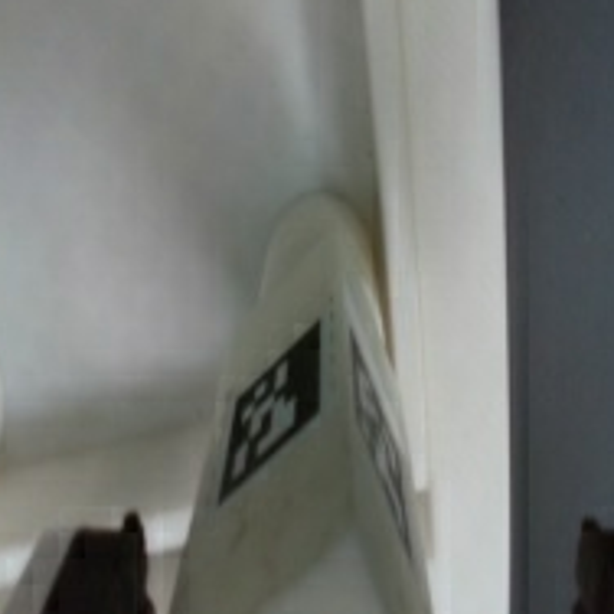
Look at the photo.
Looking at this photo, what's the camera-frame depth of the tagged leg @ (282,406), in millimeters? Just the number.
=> 93
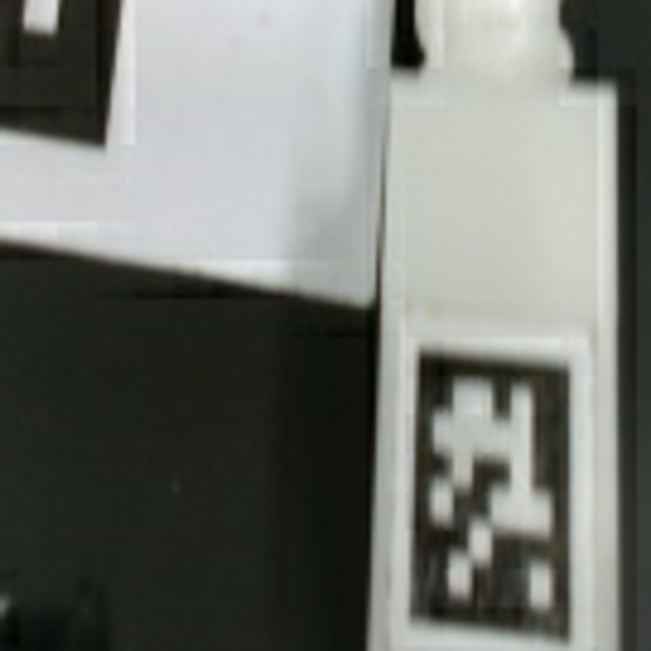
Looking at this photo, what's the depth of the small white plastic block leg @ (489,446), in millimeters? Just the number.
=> 96
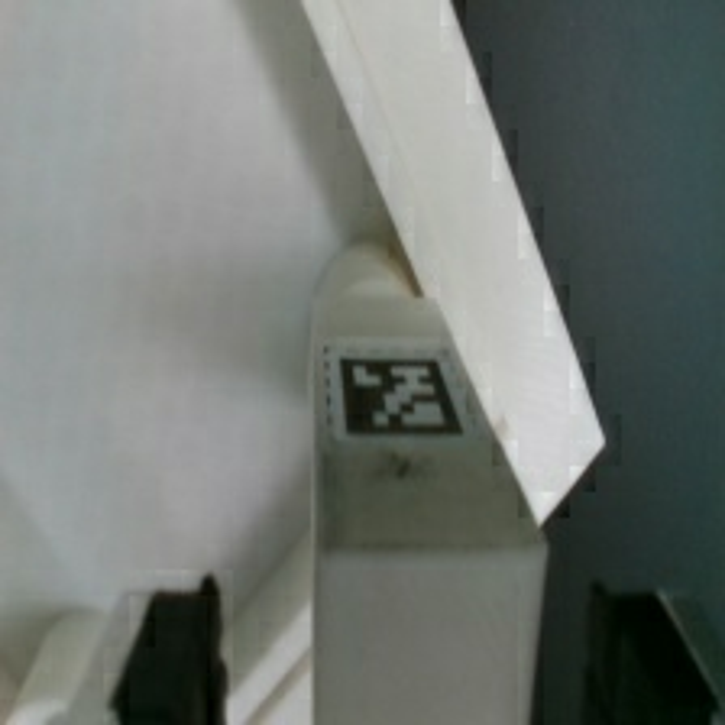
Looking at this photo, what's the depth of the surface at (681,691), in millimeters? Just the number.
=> 69
